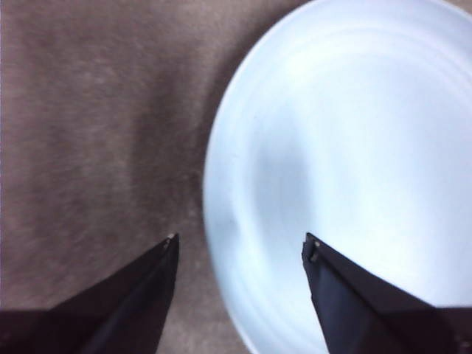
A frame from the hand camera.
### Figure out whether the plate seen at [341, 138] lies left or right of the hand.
Going by the photo, right.

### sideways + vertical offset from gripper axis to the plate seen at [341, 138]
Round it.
The gripper should go 5 cm right and 3 cm up.

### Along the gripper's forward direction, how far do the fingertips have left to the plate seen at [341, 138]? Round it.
The plate seen at [341, 138]: 6 cm.

